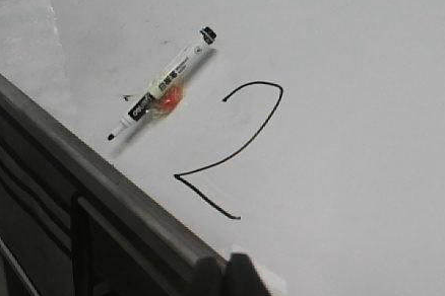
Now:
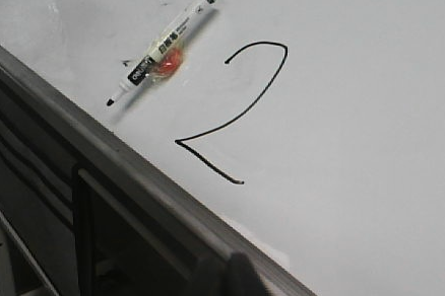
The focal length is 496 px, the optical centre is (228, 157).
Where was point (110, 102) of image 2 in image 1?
[110, 137]
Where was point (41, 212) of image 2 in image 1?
[39, 237]
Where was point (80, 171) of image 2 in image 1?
[79, 199]
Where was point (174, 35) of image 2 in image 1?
[173, 74]
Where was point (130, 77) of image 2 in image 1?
[131, 113]
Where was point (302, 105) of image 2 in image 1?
[295, 145]
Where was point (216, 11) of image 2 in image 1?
[215, 51]
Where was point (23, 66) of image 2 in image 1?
[27, 97]
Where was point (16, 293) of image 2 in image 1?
out of view
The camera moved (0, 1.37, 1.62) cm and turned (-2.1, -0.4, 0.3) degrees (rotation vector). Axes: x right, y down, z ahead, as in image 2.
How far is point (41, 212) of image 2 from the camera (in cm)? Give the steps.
In image 1: (39, 237)
Lens distortion: small
Without the rotation = (39, 237) rotated by (2.1, 0.4, -0.3) degrees = (44, 219)
Shift in y = 219 - 212 = 7 px, too small to triangulate
Estimated depth: about 77.1 cm
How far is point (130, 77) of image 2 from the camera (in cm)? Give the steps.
In image 1: (131, 113)
Lens distortion: small
Without the rotation = (131, 113) rotated by (2.1, 0.4, -0.3) degrees = (134, 95)
Shift in y = 95 - 77 = 18 px
Pixels from centre = 95 - 157 = -62 px
Depth = (focal length * move down - pixels from centre * move ahead) / shift = (496 * 1.37 - (-62) * 1.62) / 18 = (679.52 - (-100.44)) / 18 = 779.96 / 18 = 43.3 cm
